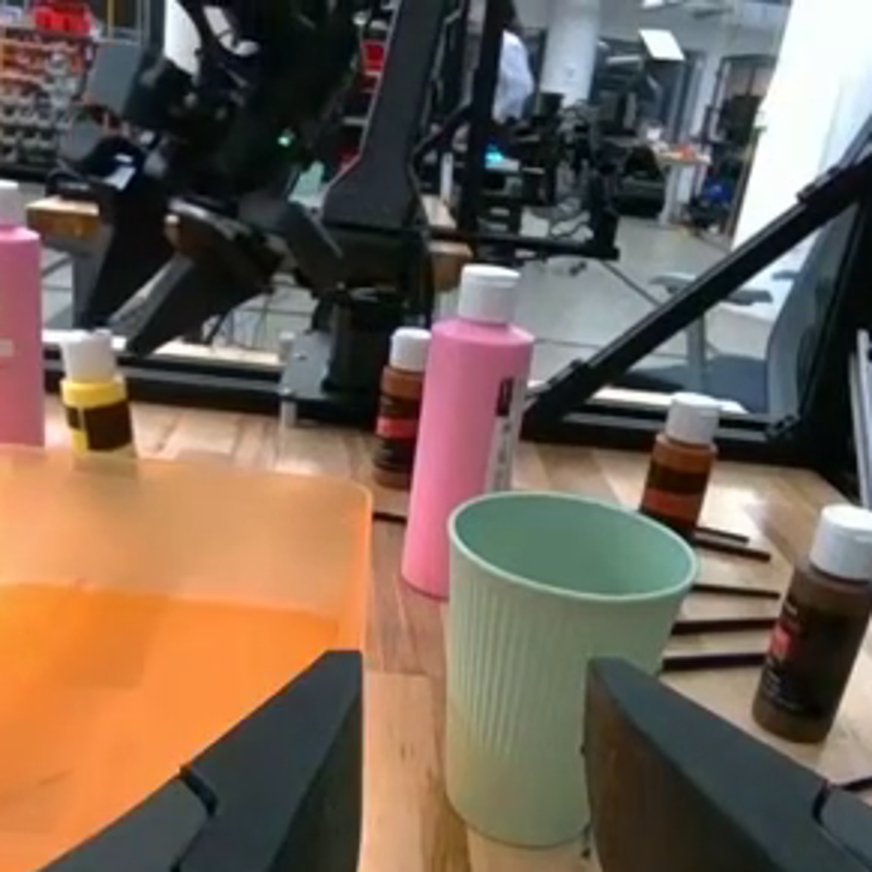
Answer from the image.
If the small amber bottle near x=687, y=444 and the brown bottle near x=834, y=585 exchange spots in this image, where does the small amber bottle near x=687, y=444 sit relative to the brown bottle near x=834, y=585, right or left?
right
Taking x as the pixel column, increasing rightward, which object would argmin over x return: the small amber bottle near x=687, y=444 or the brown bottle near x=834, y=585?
the small amber bottle
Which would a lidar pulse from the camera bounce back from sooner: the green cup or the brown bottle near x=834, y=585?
the green cup
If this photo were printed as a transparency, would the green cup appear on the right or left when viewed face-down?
left
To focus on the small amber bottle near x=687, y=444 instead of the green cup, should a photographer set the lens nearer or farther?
farther
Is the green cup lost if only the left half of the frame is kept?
yes
